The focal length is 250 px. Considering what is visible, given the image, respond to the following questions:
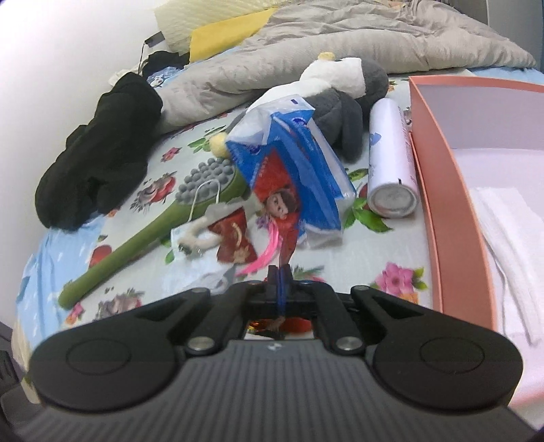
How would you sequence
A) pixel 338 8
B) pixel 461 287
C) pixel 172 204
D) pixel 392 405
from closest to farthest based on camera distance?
pixel 392 405 < pixel 461 287 < pixel 172 204 < pixel 338 8

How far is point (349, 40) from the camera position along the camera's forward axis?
1.551 ft

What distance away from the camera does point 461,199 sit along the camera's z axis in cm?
13.4

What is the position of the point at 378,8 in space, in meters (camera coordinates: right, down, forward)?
(0.356, -0.704, 0.612)

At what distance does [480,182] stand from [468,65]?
0.43m

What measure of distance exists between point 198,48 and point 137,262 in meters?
1.53

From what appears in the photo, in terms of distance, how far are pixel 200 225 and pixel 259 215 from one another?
0.08 meters

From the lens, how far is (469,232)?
0.12m

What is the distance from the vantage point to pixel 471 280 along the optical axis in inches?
4.43

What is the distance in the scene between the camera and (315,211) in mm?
259

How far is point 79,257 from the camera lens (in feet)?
1.41

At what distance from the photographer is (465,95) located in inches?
9.29

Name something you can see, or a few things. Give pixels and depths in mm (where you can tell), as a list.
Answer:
- orange box [442, 190]: 180 mm
- pink strands [265, 252]

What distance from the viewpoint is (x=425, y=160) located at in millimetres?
239

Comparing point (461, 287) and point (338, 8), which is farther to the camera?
point (338, 8)

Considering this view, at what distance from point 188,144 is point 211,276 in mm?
374

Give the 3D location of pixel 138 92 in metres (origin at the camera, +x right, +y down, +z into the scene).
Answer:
(-0.344, -0.292, 0.509)

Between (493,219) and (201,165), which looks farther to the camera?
(201,165)
